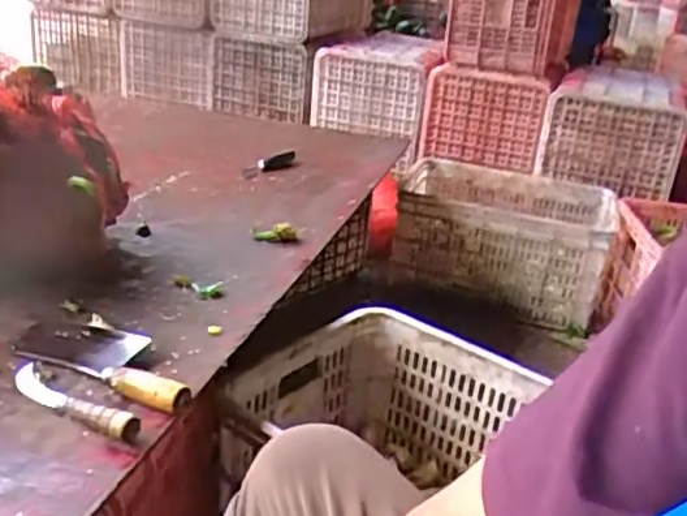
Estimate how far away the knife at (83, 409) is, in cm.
72.7
